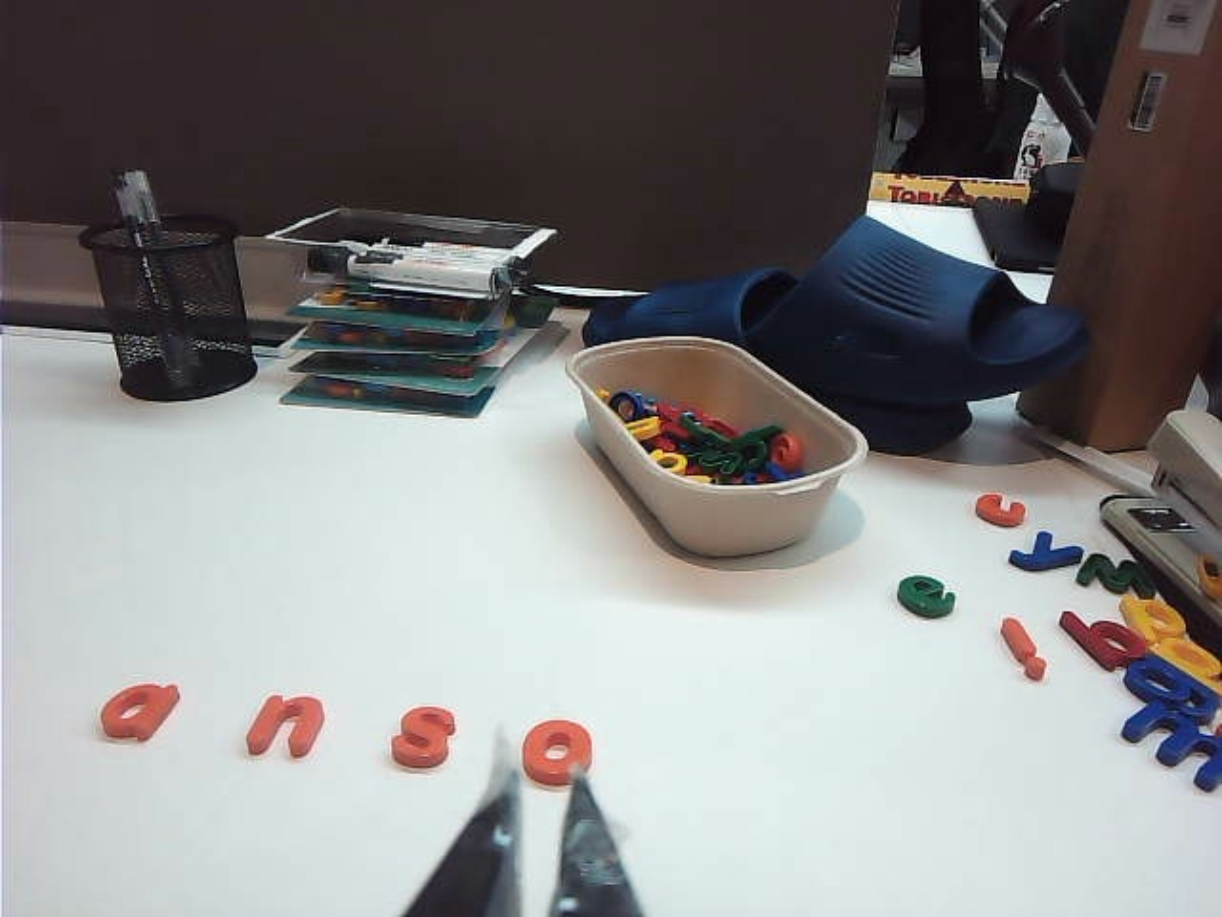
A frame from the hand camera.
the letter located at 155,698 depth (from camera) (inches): 12.5
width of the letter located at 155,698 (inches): 0.9
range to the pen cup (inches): 20.9
